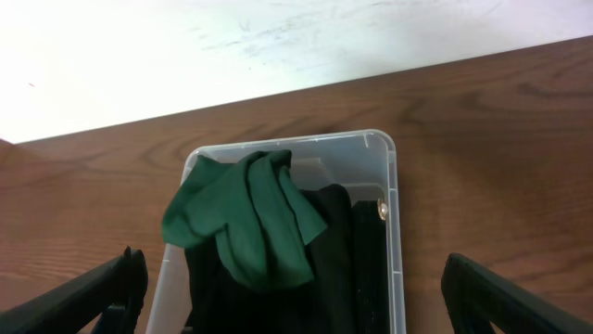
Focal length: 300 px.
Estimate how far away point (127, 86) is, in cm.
59.1
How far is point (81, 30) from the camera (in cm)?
46.9
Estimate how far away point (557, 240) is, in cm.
35.0
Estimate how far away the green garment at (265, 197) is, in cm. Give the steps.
Actual size ≈ 14.6 cm
Edges: (226, 268), (290, 153)
Size in the image = √((290 - 226)² + (268 - 153)²) = 132 px
Distance = focal length · actual size / size in the image = 300 · 14.6 / 132 = 33.2 cm
